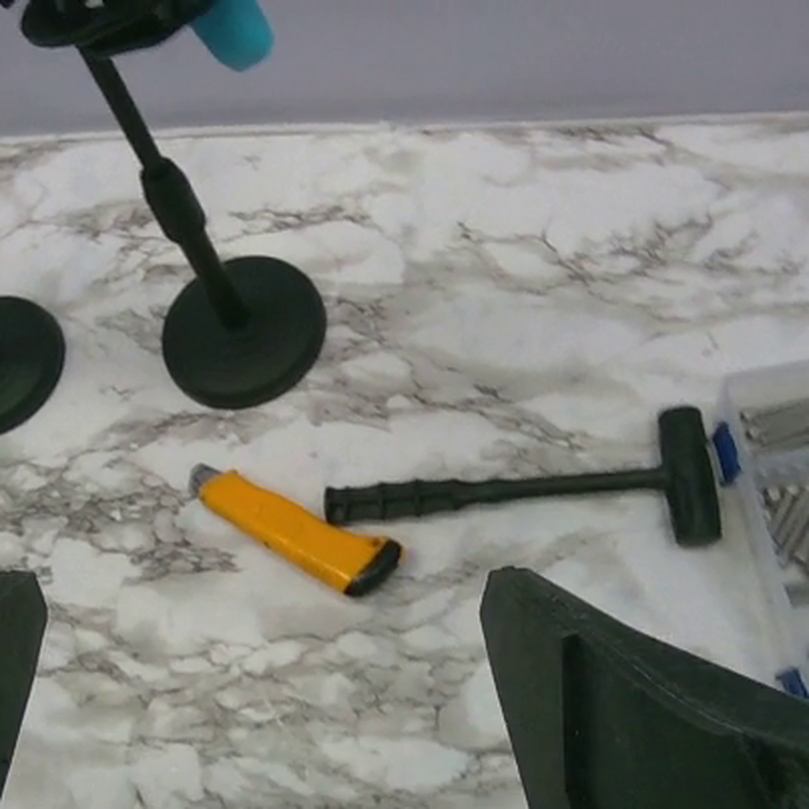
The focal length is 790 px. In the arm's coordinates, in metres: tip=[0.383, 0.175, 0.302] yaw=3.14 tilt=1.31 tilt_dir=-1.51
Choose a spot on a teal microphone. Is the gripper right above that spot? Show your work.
Teal microphone: at (235, 31)
Spot straight below the gripper: (423, 752)
Offset right in the image ≈ -0.016 m
Offset up in the image ≈ 0.196 m
Image right, in the arm's axes = (cos(yaw), sin(yaw)) = (cos(3.14), sin(3.14)) = (-1.000, 0.002)
Image up, in the arm's axes = (-sin(yaw), cos(yaw)) = (-0.002, -1.000)
Move = offset right · image right + offset up · image up = -0.016 · (-1.000, 0.002) + 0.196 · (-0.002, -1.000) = (0.016, -0.196) m
Target = tip + move = (0.383, 0.175) + (0.016, -0.196) = (0.399, -0.021) m
Distance to move = √(0.016² + (-0.196)²) = 0.197 m
Lined up (within 0.02 m)? 0.197 ≥ 0.02, so no
